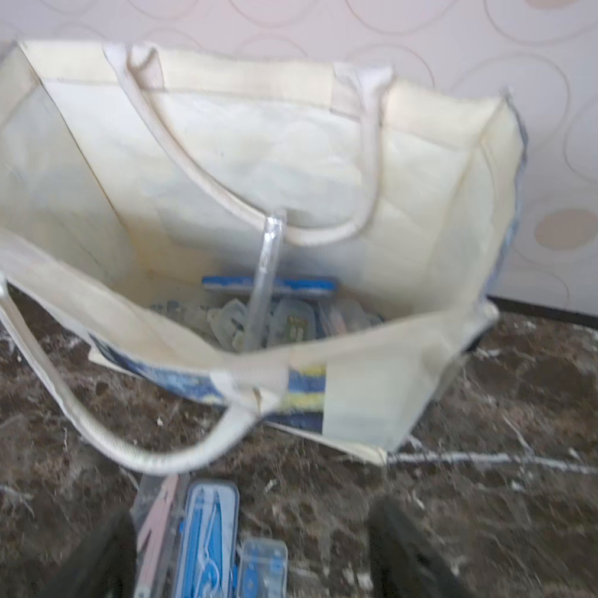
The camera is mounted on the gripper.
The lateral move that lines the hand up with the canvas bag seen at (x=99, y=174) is fifteen centimetres left.
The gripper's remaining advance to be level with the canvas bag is thirty-four centimetres.
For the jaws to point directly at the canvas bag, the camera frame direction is up.
